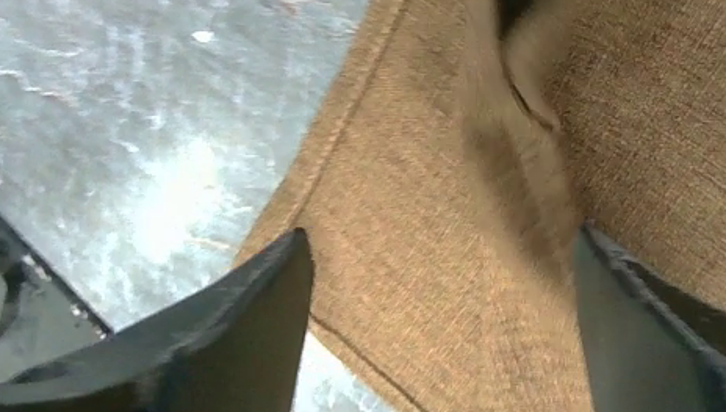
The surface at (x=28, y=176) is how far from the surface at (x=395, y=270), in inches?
Roughly 7.5in in a straight line.
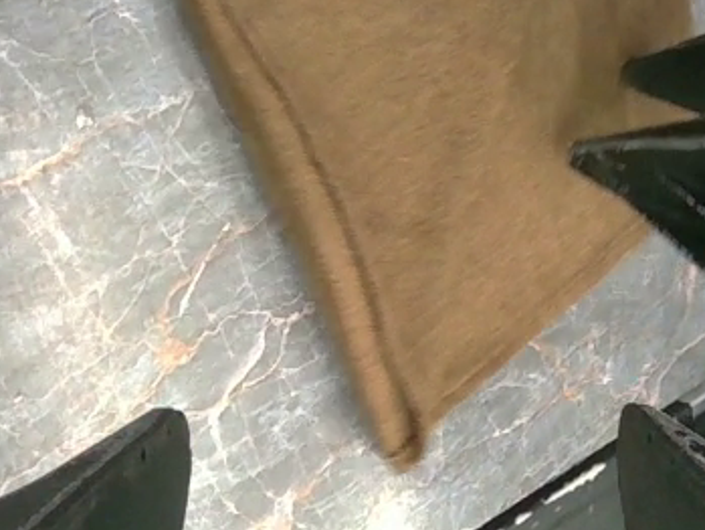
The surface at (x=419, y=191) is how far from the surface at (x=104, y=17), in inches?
Roughly 5.1in in a straight line.
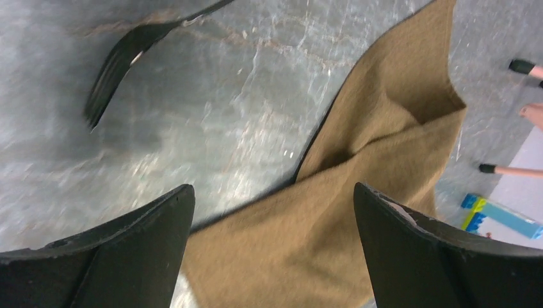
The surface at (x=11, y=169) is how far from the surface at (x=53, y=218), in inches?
Roughly 1.3in in a straight line.
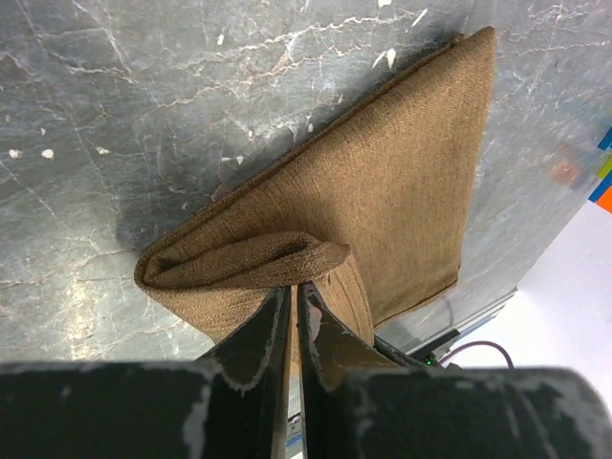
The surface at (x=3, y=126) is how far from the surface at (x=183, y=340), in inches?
Roughly 5.1in in a straight line.
